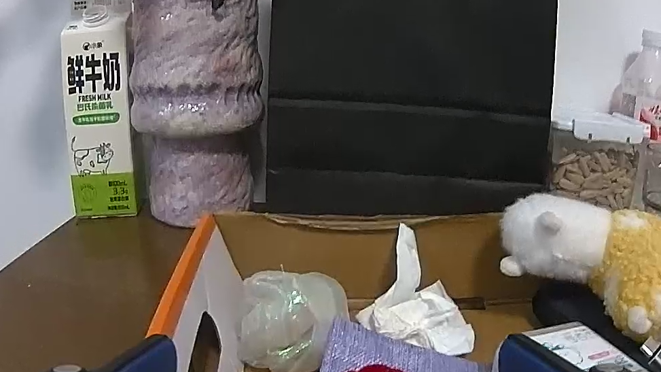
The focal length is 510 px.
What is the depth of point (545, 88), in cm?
41.6
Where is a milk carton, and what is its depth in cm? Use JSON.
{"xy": [98, 126], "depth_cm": 47.9}
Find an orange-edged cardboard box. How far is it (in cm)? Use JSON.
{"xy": [180, 282], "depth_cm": 23.1}
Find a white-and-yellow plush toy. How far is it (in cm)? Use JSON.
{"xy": [608, 268], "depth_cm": 26.5}
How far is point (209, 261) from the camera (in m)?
0.29
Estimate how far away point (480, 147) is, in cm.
44.3
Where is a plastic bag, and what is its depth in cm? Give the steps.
Pixel: (289, 316)
Edge pixels: (240, 323), (331, 327)
Apparent span = √((331 − 240)² + (327 − 323)²) = 91 px
True span ≈ 4.8 cm
Distance = focal length × true span / apparent span = 510 × 4.8 / 91 = 26.9 cm
